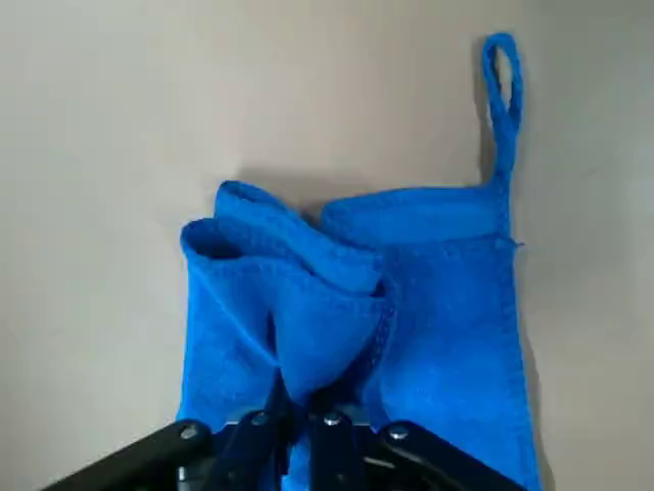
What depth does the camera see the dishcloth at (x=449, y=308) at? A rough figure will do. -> 141mm
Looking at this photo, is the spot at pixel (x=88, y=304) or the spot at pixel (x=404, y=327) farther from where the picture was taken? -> The spot at pixel (x=88, y=304)
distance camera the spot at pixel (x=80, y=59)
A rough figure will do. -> 148mm
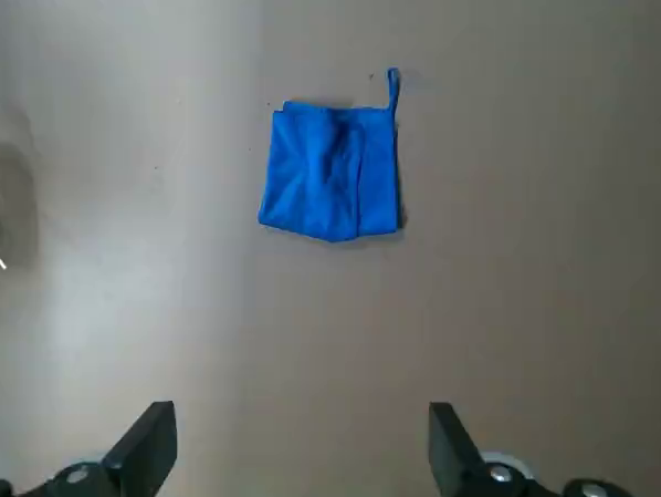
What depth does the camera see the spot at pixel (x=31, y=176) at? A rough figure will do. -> 514mm
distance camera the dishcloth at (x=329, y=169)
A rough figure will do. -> 493mm
